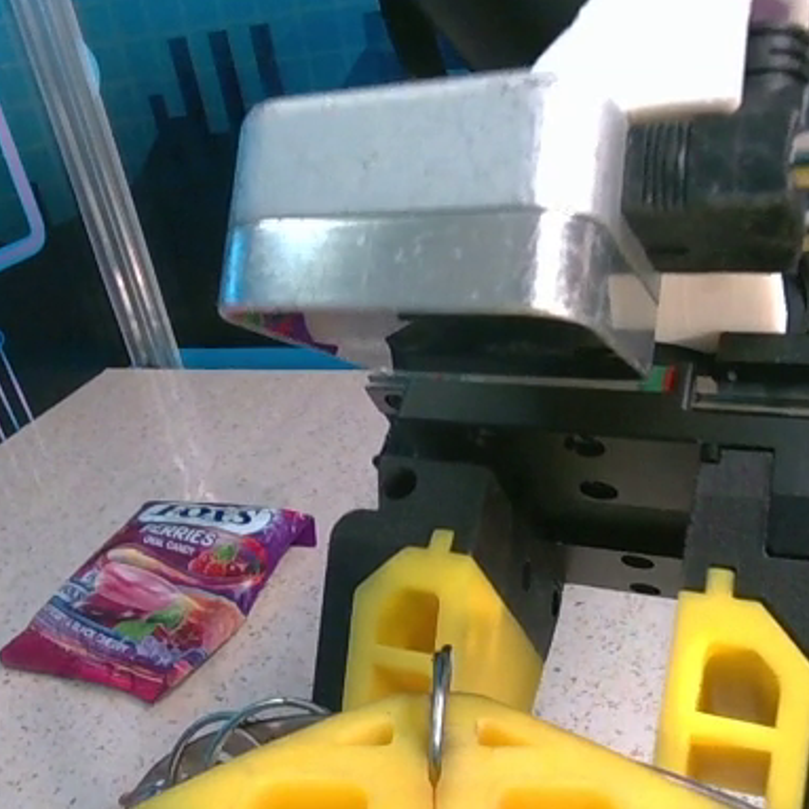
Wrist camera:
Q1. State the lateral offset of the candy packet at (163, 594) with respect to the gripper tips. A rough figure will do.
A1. The side offset from the fingertips to the candy packet at (163, 594) works out to 16 centimeters to the left.

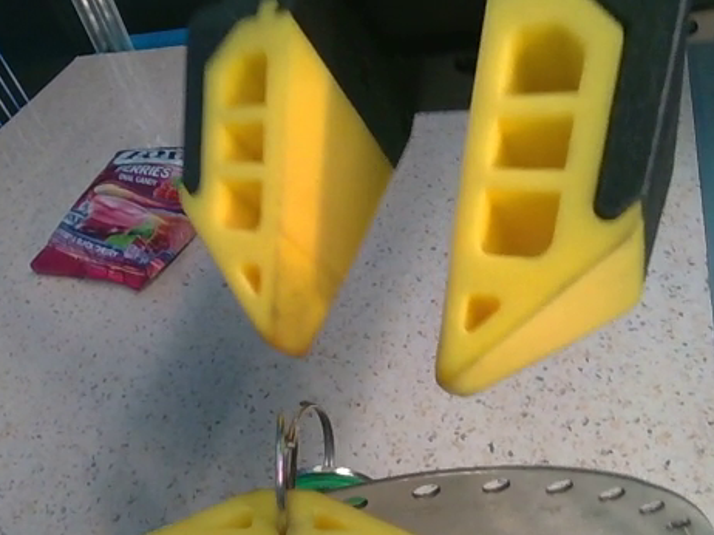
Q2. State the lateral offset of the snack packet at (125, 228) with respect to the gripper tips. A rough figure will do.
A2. The side offset from the fingertips to the snack packet at (125, 228) works out to 12 centimeters to the left.

